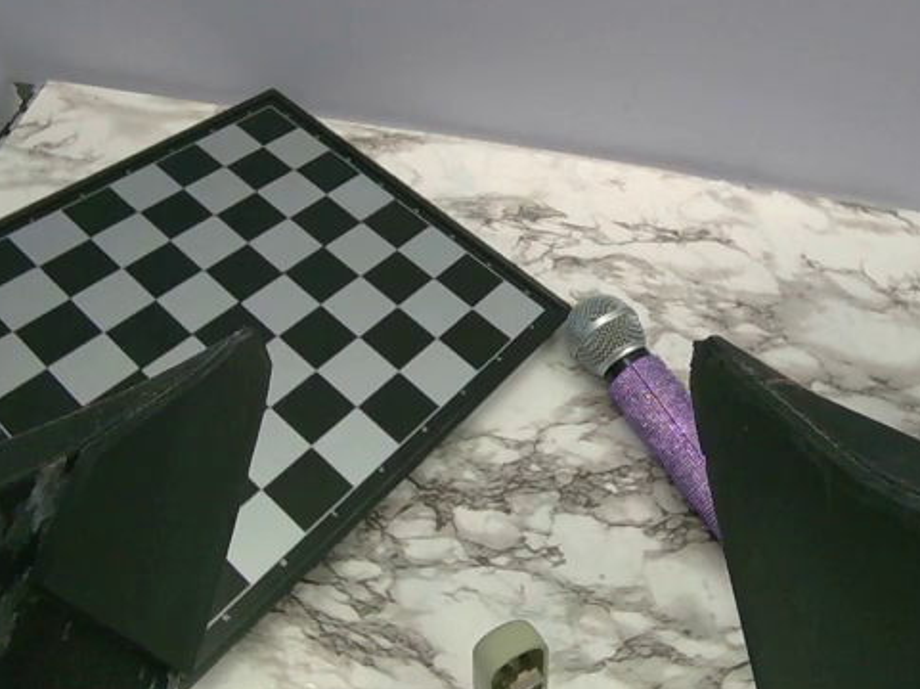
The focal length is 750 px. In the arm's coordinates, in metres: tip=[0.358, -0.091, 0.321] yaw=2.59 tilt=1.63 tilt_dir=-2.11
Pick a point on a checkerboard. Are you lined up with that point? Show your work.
Checkerboard: pixel (219, 244)
Where the gripper would land, going straight down: below the image
Offset right in the image ≈ -0.141 m
Offset up in the image ≈ 0.269 m
Image right, in the arm's axes = (cos(yaw), sin(yaw)) = (cos(2.59), sin(2.59)) = (-0.852, 0.524)
Image up, in the arm's axes = (-sin(yaw), cos(yaw)) = (-0.524, -0.852)
Move = offset right · image right + offset up · image up = -0.141 · (-0.852, 0.524) + 0.269 · (-0.524, -0.852) = (-0.021, -0.303) m
Target = tip + move = (0.358, -0.091) + (-0.021, -0.303) = (0.337, -0.394) m
Length of the move = √((-0.021)² + (-0.303)²) = 0.304 m
Lined up (within 0.02 m)? 0.304 ≥ 0.02, so no
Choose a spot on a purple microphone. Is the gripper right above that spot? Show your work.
Purple microphone: pixel (647, 389)
Where the gripper would land, going straight down: below the image
Offset right in the image ≈ 0.143 m
Offset up in the image ≈ 0.175 m
Image right, in the arm's axes = (cos(yaw), sin(yaw)) = (cos(2.59), sin(2.59)) = (-0.852, 0.524)
Image up, in the arm's axes = (-sin(yaw), cos(yaw)) = (-0.524, -0.852)
Move = offset right · image right + offset up · image up = 0.143 · (-0.852, 0.524) + 0.175 · (-0.524, -0.852) = (-0.214, -0.074) m
Target = tip + move = (0.358, -0.091) + (-0.214, -0.074) = (0.144, -0.165) m
Length of the move = √((-0.214)² + (-0.074)²) = 0.226 m
Lined up (within 0.02 m)? 0.226 ≥ 0.02, so no
